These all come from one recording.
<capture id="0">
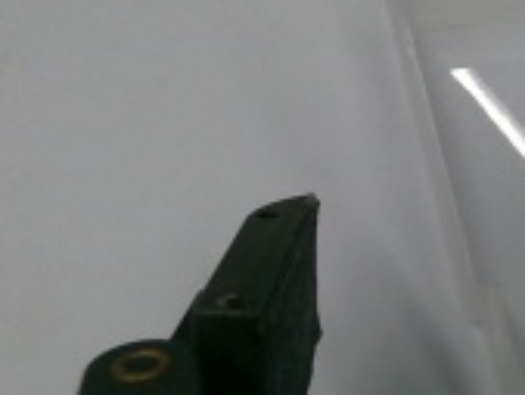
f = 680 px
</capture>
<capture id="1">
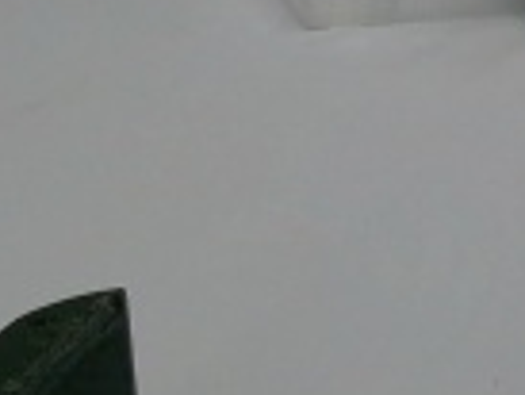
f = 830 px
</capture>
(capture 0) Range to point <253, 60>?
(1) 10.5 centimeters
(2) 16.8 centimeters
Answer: 2
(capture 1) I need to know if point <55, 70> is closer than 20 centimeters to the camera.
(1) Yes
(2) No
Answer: 2
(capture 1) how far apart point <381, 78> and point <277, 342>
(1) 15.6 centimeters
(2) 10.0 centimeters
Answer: 1
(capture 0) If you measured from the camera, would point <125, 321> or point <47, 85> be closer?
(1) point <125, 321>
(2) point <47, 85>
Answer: 1
